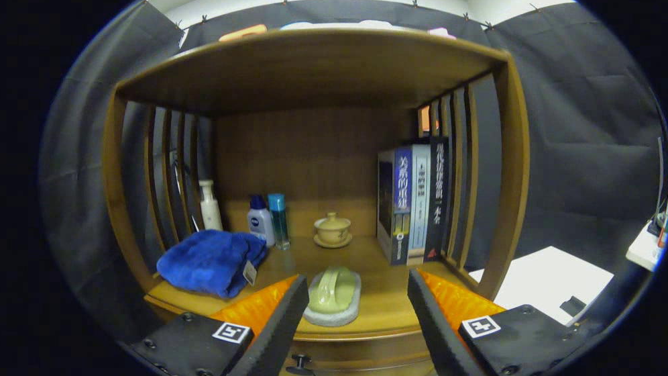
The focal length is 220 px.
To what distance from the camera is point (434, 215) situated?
37.5 cm

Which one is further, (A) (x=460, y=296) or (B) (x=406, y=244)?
(B) (x=406, y=244)

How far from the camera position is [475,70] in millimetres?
220

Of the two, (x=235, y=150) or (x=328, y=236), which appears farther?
(x=235, y=150)

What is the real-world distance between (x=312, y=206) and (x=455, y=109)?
43.3 cm

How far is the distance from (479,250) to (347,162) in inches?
37.67

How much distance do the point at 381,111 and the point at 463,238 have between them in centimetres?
41.0

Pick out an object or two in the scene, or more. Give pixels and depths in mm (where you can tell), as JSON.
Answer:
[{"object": "countertop", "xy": [383, 314], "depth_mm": 257}, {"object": "saucer", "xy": [332, 244], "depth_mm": 499}, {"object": "shelf board", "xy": [316, 62], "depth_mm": 254}, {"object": "folded blue towel", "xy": [210, 262], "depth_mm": 315}, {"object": "small dark knob", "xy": [301, 362]}]

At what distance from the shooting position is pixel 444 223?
1.236ft

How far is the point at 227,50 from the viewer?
0.18 meters

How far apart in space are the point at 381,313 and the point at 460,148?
32.9 centimetres

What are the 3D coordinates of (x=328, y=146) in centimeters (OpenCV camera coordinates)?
(-1.6, -12.4, 55.8)

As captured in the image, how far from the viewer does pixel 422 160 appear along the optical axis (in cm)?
35.9

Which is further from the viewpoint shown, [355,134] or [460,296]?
[355,134]

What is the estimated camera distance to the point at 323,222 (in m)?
0.51

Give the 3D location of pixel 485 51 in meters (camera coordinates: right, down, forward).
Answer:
(0.173, -0.190, 0.161)

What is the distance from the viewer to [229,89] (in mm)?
325

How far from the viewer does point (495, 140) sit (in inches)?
32.72
